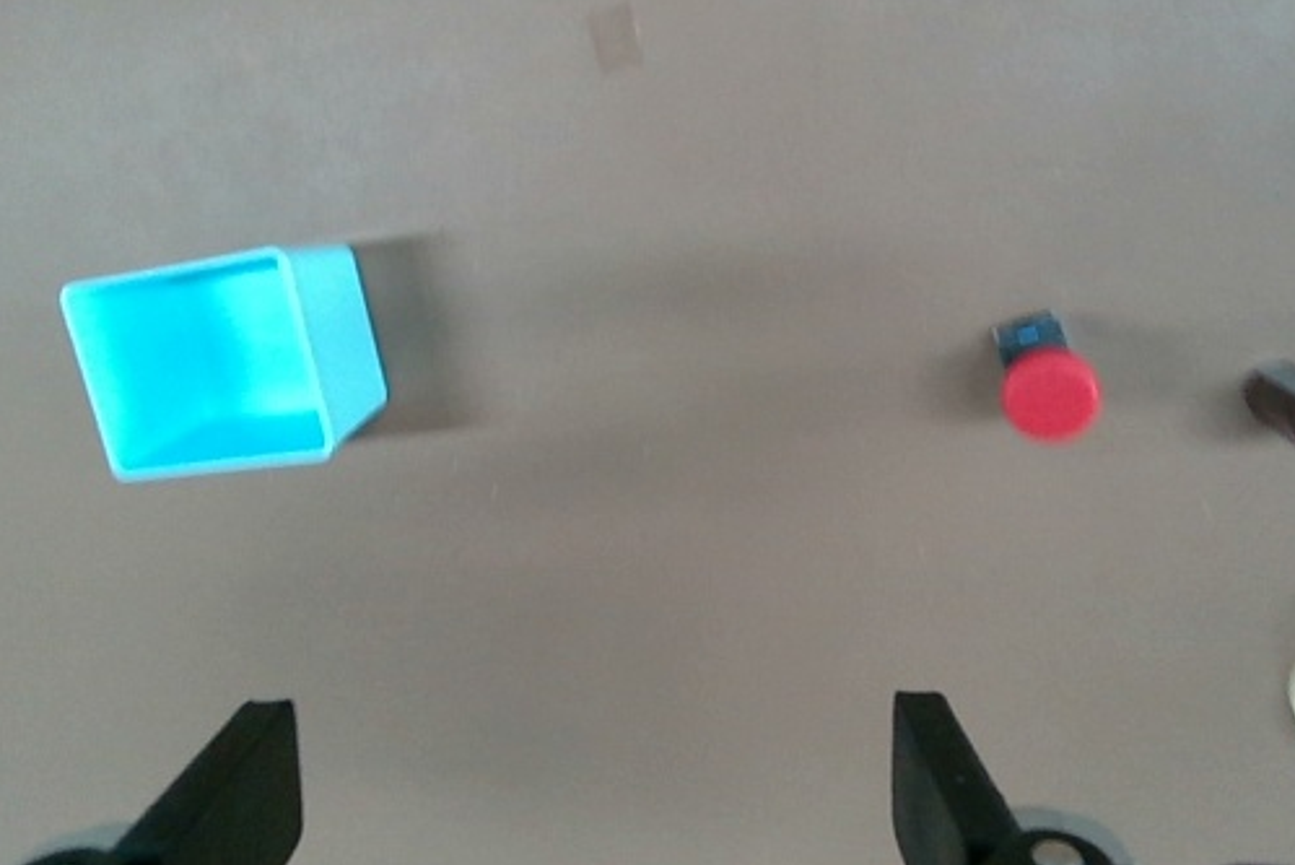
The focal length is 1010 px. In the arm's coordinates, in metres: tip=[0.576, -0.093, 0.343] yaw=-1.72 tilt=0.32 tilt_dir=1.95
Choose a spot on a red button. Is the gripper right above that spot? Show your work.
Red button: at (1052, 390)
Going straight down, the gripper lands at: (839, 292)
Offset right in the image: about 0.093 m
Offset up in the image: about -0.021 m
Image right, in the arm's axes = (cos(yaw), sin(yaw)) = (cos(-1.72), sin(-1.72)) = (-0.149, -0.989)
Image up, in the arm's axes = (-sin(yaw), cos(yaw)) = (0.989, -0.149)
Move = offset right * image right + offset up * image up = 0.093 * (-0.149, -0.989) + (-0.021) * (0.989, -0.149) = (-0.035, -0.089) m
Goal = tip + move = (0.576, -0.093) + (-0.035, -0.089) = (0.541, -0.182) m
Distance to move = sqrt((-0.035)^2 + (-0.089)^2) = 0.096 m
Lined up (within 0.02 m)? 0.096 >= 0.02, so no
